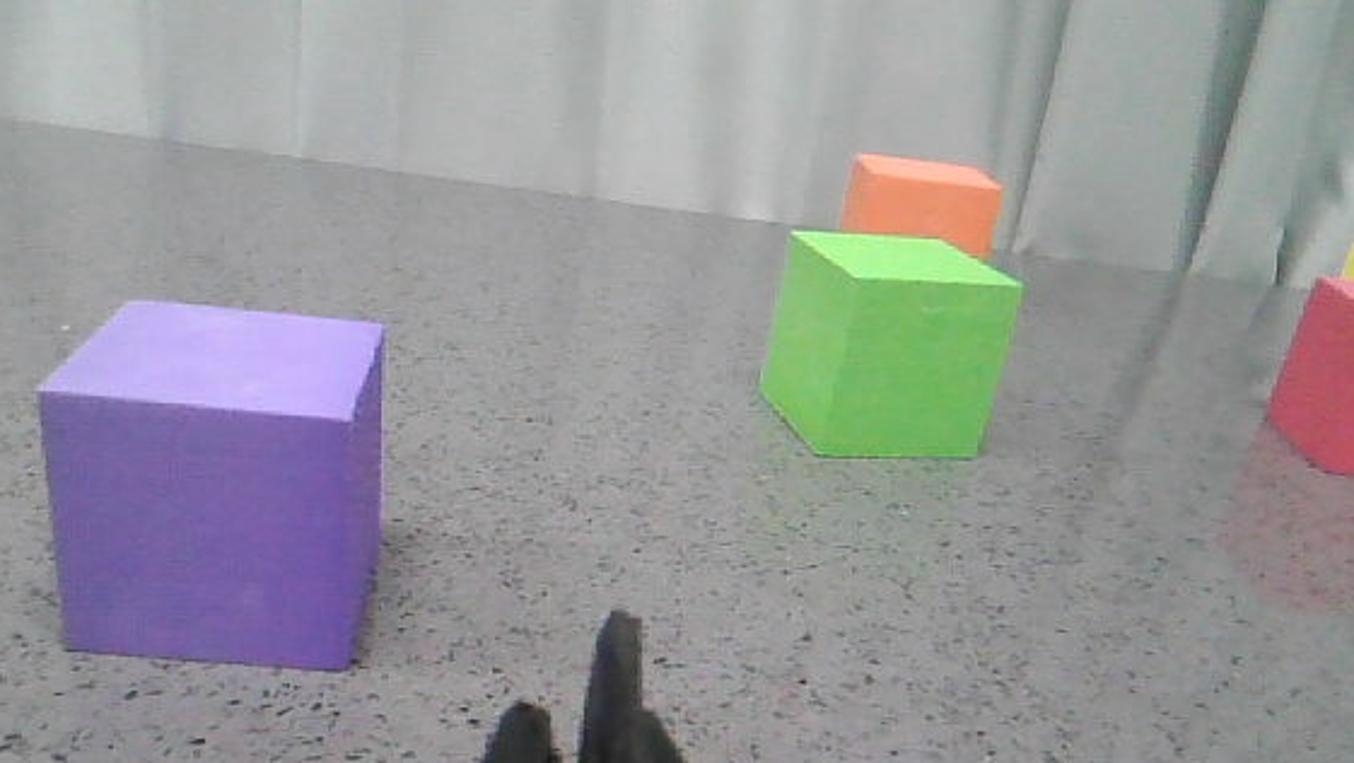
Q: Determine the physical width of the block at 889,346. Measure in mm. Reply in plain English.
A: The real width of the block at 889,346 is roughly 81 millimetres.
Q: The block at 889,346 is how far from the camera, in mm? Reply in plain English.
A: In this image, the depth of the block at 889,346 is roughly 388 millimetres.
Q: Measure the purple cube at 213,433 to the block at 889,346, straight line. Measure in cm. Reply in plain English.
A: Measured in 3D, the distance from the purple cube at 213,433 to the block at 889,346 is 23.4 centimetres.
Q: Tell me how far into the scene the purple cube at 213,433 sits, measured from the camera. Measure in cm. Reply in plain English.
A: The purple cube at 213,433 sits 23.3 centimetres from the camera.
